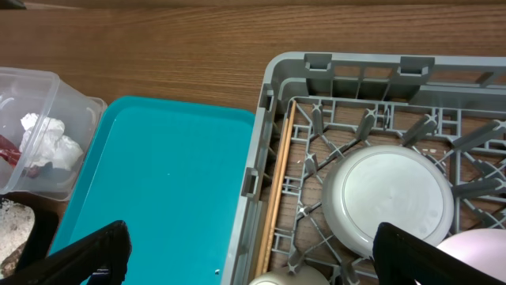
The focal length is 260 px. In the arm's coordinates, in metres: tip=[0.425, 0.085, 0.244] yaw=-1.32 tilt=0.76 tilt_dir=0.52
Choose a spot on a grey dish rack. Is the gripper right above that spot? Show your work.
Grey dish rack: pixel (443, 88)
Spot straight below the gripper: (299, 225)
Error right in the picture ≈ 0.164 m
Error up in the picture ≈ 0.140 m
Picture right, in the arm's axes = (cos(yaw), sin(yaw)) = (cos(-1.32), sin(-1.32)) = (0.248, -0.969)
Picture up, in the arm's axes = (-sin(yaw), cos(yaw)) = (0.969, 0.248)
Move = error right × picture right + error up × picture up = 0.164 × (0.248, -0.969) + 0.140 × (0.969, 0.248) = (0.176, -0.124) m
Goal = tip + move = (0.425, 0.085) + (0.176, -0.124) = (0.601, -0.039) m
Distance to move = √(0.176² + (-0.124)²) = 0.215 m
Lined up (within 0.02 m)? 0.215 ≥ 0.02, so no
